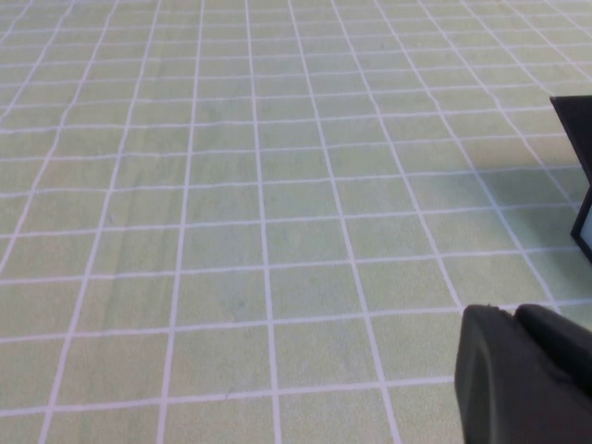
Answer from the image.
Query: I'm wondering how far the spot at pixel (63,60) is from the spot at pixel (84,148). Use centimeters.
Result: 15.6 cm or so.
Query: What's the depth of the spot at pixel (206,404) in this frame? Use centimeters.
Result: Approximately 24.5 cm.
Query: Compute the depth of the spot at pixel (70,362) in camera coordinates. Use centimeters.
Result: Close to 26.3 cm.
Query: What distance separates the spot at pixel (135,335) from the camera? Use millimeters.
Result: Its depth is about 274 mm.
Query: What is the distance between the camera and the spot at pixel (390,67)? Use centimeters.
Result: 49.8 cm.
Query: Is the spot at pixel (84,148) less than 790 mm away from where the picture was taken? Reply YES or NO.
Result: YES
